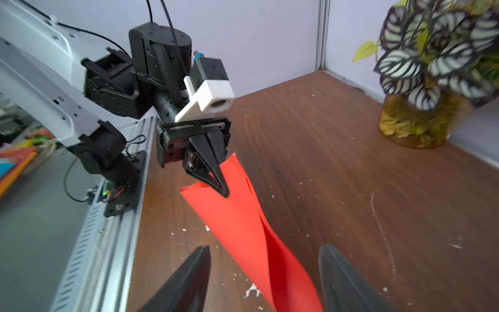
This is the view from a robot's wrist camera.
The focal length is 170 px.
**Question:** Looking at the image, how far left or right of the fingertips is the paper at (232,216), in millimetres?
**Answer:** left by 32

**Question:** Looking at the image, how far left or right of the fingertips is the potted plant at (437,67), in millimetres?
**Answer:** right by 244

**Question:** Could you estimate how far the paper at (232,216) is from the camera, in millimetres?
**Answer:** 215

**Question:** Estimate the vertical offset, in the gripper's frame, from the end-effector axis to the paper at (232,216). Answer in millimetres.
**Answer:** down by 69

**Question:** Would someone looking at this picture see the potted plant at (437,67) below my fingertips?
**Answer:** no

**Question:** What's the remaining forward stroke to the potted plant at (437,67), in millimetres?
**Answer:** 205

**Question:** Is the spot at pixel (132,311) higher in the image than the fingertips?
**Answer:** no

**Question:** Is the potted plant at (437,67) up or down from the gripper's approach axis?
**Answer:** up

